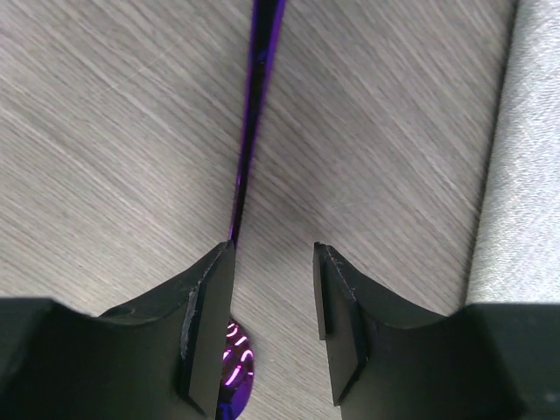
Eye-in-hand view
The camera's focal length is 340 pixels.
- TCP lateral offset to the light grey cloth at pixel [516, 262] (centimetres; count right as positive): 11.4
